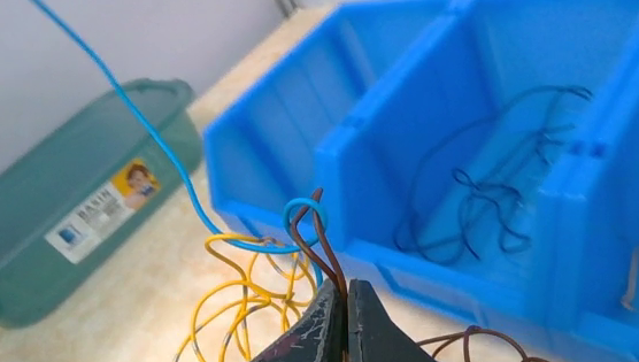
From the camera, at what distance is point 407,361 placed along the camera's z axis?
8.1 centimetres

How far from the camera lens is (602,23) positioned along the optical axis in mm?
337

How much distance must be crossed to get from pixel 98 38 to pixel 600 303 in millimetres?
743

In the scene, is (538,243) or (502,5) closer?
(538,243)

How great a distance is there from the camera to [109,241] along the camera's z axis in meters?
0.57

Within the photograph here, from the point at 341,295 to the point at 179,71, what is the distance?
0.79m

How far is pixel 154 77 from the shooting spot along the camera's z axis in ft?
2.69

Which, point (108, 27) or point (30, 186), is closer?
point (30, 186)

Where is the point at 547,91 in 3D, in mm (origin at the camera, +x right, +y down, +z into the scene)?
(186, -73, 395)

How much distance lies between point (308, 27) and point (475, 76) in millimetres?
498

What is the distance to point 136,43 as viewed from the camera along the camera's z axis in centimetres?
79.5

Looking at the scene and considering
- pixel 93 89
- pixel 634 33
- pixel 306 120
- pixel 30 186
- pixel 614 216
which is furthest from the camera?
pixel 93 89

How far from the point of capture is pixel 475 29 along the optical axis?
15.49 inches

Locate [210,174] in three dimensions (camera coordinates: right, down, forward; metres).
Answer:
(-0.091, -0.005, 0.435)

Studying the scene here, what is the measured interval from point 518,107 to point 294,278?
9.46 inches

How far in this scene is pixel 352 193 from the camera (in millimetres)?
326

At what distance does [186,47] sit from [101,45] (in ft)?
0.44

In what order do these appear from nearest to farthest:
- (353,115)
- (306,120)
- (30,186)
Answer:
(353,115)
(306,120)
(30,186)

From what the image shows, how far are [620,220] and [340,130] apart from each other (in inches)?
6.88

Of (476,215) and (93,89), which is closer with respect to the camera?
(476,215)

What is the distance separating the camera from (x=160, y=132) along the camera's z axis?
22.73 inches

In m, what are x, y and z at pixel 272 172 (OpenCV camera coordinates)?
(-0.042, -0.007, 0.471)

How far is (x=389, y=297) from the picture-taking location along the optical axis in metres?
0.35
